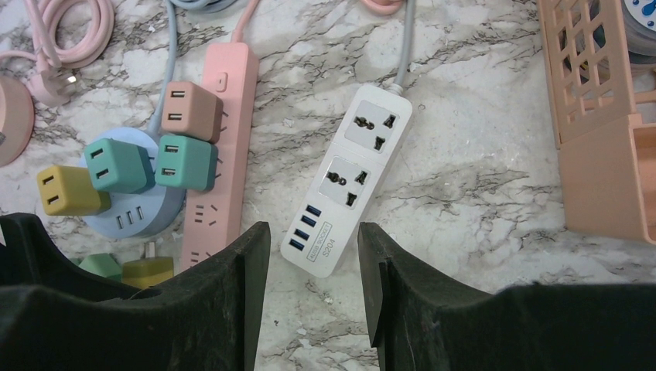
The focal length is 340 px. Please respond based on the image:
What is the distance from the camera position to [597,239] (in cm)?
25.3

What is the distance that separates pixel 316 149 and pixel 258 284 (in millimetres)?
198

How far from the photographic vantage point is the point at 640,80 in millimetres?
252

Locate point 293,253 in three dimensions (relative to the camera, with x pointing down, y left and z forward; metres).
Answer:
(0.053, 0.030, 0.275)

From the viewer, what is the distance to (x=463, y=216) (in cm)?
27.6

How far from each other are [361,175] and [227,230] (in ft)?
0.419

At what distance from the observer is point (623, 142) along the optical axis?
18.3 cm

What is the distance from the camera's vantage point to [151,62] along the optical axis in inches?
13.96

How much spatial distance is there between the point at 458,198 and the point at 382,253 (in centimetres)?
19.5

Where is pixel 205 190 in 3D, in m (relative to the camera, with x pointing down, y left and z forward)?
(0.002, 0.111, 0.298)

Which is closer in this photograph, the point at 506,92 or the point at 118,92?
the point at 506,92

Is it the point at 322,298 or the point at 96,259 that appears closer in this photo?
the point at 322,298

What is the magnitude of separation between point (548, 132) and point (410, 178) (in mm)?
113

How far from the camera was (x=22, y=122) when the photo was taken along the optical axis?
0.372 m

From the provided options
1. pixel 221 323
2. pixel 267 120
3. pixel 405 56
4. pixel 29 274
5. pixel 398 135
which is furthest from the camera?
pixel 267 120

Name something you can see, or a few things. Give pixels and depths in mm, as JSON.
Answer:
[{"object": "white power strip", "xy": [352, 182], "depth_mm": 267}]

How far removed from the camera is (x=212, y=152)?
285mm

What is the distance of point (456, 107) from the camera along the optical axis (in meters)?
0.282
